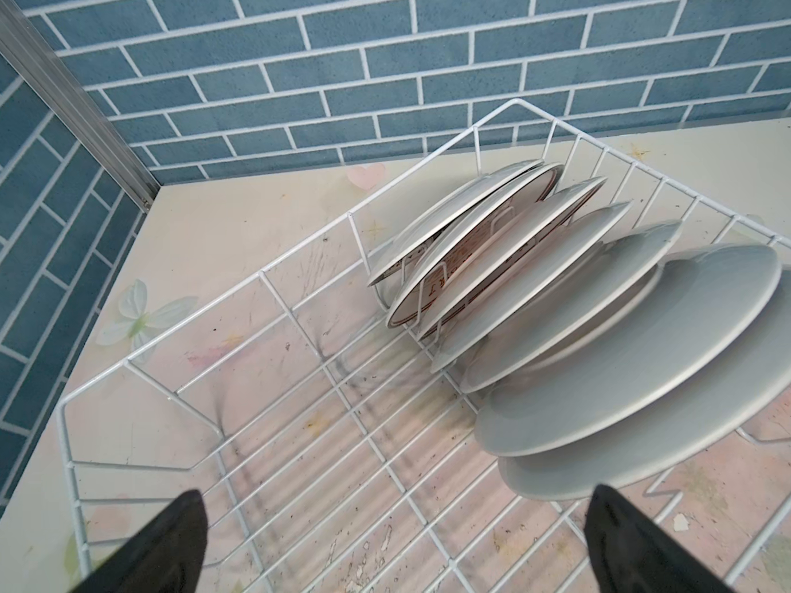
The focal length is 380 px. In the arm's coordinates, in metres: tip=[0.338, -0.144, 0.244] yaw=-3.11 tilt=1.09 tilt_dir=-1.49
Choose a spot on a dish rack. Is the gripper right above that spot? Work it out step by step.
Dish rack: at (234, 474)
Spot straight below the gripper: (423, 553)
Offset right in the picture ~ -0.161 m
Offset up in the picture ~ 0.058 m
Picture right, in the arm's axes = (cos(yaw), sin(yaw)) = (cos(-3.11), sin(-3.11)) = (-1.000, -0.032)
Picture up, in the arm's axes = (-sin(yaw), cos(yaw)) = (0.032, -1.000)
Move = offset right * picture right + offset up * picture up = -0.161 * (-1.000, -0.032) + 0.058 * (0.032, -1.000) = (0.163, -0.053) m
Goal = tip + move = (0.338, -0.144) + (0.163, -0.053) = (0.501, -0.197) m
Distance to move = sqrt(0.163**2 + (-0.053)**2) = 0.171 m
Lined up (within 0.02 m)? 0.171 >= 0.02, so no
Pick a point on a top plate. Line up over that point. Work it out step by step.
Top plate: at (547, 408)
Spot straight below the gripper: (423, 553)
Offset right in the picture ~ 0.072 m
Offset up in the picture ~ 0.051 m
Picture right, in the arm's axes = (cos(yaw), sin(yaw)) = (cos(-3.11), sin(-3.11)) = (-1.000, -0.032)
Picture up, in the arm's axes = (-sin(yaw), cos(yaw)) = (0.032, -1.000)
Move = offset right * picture right + offset up * picture up = 0.072 * (-1.000, -0.032) + 0.051 * (0.032, -1.000) = (-0.070, -0.053) m
Goal = tip + move = (0.338, -0.144) + (-0.070, -0.053) = (0.268, -0.197) m
Distance to move = sqrt((-0.070)**2 + (-0.053)**2) = 0.088 m
Lined up to begin with (within 0.02 m)? 0.088 >= 0.02, so no
